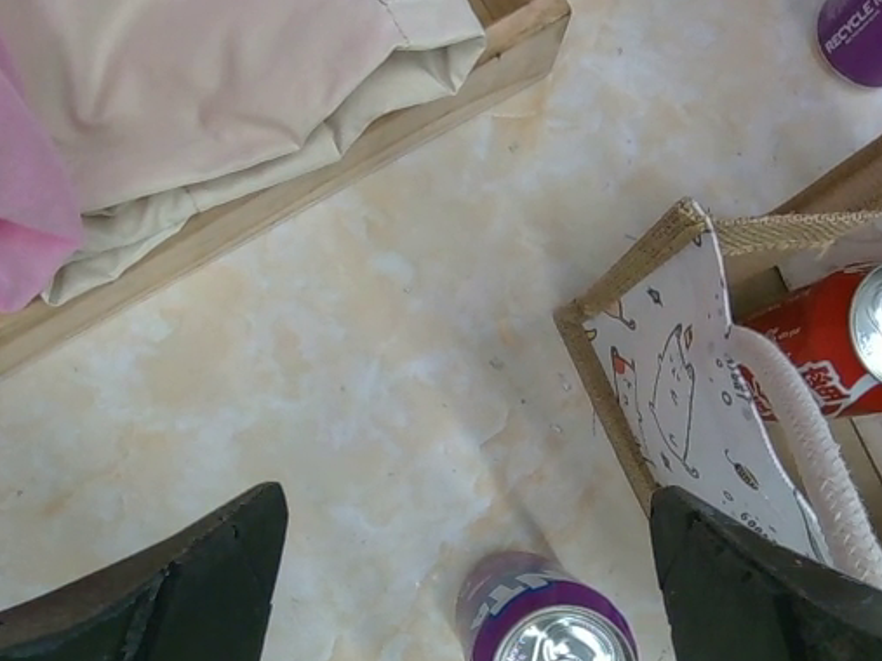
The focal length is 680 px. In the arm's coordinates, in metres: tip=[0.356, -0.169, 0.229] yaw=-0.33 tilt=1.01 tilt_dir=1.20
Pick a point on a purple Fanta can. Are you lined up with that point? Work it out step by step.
Purple Fanta can: at (875, 40)
Where the gripper would land if it went straight down: (447, 508)
Offset right in the picture ≈ 0.225 m
Offset up in the picture ≈ 0.246 m
Picture right, in the arm's axes = (cos(yaw), sin(yaw)) = (cos(-0.33), sin(-0.33)) = (0.946, -0.324)
Picture up, in the arm's axes = (-sin(yaw), cos(yaw)) = (0.324, 0.946)
Move = offset right × picture right + offset up × picture up = 0.225 × (0.946, -0.324) + 0.246 × (0.324, 0.946) = (0.293, 0.160) m
Target = tip + move = (0.356, -0.169) + (0.293, 0.160) = (0.649, -0.009) m
Length of the move = √(0.293² + 0.160²) = 0.334 m
Lined up (within 0.02 m)? 0.334 ≥ 0.02, so no
